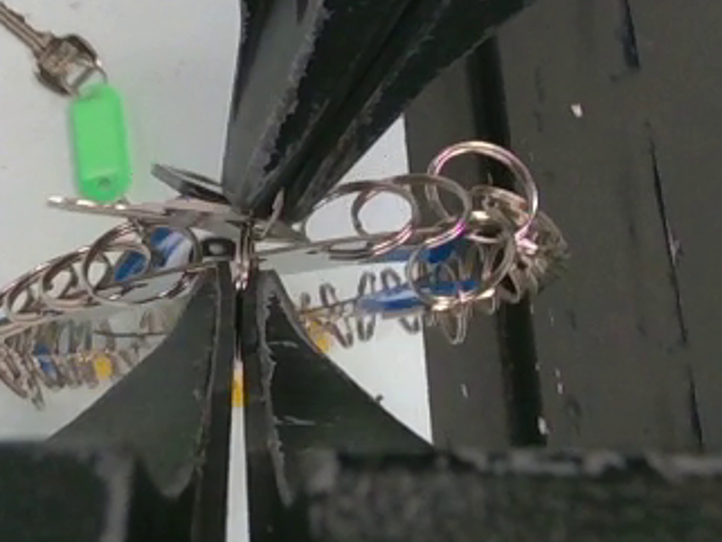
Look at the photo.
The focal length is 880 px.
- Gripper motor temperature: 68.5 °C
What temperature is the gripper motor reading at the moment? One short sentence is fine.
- The gripper motor is reading 68.5 °C.
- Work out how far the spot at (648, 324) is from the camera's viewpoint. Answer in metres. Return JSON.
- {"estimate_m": 0.365}
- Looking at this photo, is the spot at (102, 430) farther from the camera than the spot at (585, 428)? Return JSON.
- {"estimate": false}
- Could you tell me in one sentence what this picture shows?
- Black gripper fingers are closed around a cluster of shiny metal rings over a white and dark surface, with a key on a green tag lying at the upper left.
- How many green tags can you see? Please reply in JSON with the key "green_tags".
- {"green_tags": 1}
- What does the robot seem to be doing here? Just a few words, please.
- Gripping a bunch of metal rings
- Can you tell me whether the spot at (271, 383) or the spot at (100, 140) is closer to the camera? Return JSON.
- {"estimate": "spot at (271, 383)"}
